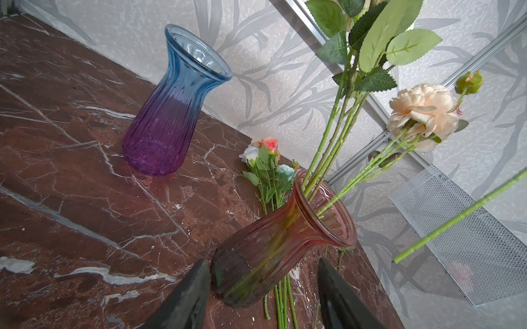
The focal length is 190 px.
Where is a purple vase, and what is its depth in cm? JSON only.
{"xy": [156, 141], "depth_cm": 30.4}
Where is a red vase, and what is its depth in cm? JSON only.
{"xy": [260, 252], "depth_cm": 24.9}
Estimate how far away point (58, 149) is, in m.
0.276
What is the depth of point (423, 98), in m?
0.230
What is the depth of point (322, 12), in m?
0.194
